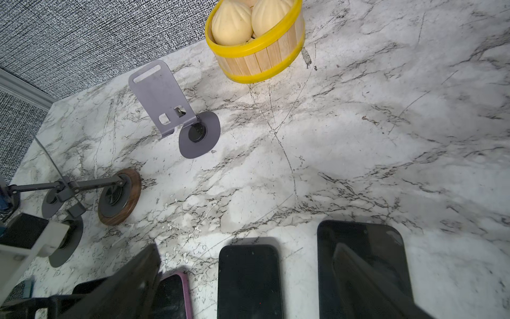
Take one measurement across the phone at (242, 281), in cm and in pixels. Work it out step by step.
True span ≈ 7.1 cm
Edge pixels: (218, 281), (280, 281)
Apparent span = 280 − 218 = 62 px
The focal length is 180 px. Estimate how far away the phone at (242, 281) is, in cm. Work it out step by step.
Depth = focal length × true span ÷ apparent span = 180 × 7.1 ÷ 62 = 20.6 cm
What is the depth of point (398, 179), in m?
0.186
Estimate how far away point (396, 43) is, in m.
0.245
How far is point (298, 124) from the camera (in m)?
0.252
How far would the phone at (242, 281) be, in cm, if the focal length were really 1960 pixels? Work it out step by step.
Depth = focal length × true span ÷ apparent span = 1960 × 7.1 ÷ 62 = 224.5 cm
